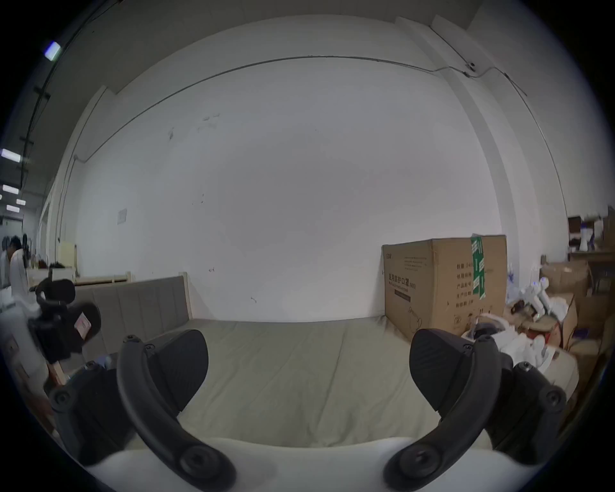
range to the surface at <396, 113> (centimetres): 123.1
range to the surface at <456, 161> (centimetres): 117.4
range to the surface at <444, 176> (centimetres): 118.3
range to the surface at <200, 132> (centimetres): 134.8
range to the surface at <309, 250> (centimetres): 123.4
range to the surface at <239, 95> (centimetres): 135.1
